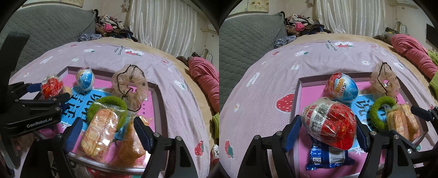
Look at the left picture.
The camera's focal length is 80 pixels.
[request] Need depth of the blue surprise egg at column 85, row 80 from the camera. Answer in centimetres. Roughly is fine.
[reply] About 19 cm.
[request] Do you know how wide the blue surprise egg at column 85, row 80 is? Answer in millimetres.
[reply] About 48 mm.
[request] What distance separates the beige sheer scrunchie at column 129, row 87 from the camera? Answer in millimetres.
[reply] About 188 mm.
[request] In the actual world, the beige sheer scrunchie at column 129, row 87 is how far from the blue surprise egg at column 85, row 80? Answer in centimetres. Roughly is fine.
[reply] About 10 cm.
